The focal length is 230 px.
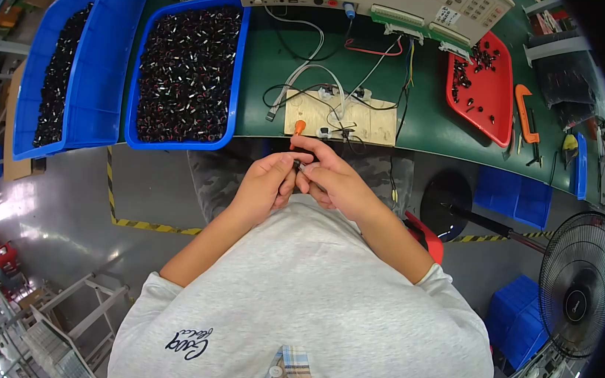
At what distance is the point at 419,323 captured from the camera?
0.563 feet

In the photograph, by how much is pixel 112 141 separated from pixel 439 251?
1.048 m

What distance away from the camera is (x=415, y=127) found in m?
0.401

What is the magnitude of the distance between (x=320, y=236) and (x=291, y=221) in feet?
0.223

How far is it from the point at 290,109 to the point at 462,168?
1.314 metres

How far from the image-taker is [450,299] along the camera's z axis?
24.8 centimetres

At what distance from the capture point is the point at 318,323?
0.609ft

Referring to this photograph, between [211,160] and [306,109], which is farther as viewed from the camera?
[211,160]

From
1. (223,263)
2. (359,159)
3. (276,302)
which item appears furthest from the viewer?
(359,159)

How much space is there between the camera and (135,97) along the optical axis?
1.094 feet

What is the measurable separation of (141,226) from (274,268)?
1.327 m

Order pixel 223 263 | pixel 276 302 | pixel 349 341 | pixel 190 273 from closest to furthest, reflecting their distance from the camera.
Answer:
pixel 349 341, pixel 276 302, pixel 223 263, pixel 190 273

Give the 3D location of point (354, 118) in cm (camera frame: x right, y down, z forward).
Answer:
(9.3, -12.4, 38.0)

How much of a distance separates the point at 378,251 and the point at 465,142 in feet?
1.062

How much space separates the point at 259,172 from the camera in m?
0.340

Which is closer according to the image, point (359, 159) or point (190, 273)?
point (190, 273)

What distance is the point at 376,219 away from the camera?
0.322 meters

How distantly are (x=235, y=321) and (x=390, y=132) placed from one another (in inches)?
14.81

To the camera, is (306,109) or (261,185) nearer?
(261,185)

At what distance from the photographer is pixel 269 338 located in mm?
171

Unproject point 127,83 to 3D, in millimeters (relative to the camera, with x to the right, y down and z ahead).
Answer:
(-365, -237, 339)

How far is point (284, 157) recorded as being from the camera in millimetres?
340

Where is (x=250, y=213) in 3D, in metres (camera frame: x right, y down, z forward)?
(-0.079, 0.037, 0.338)
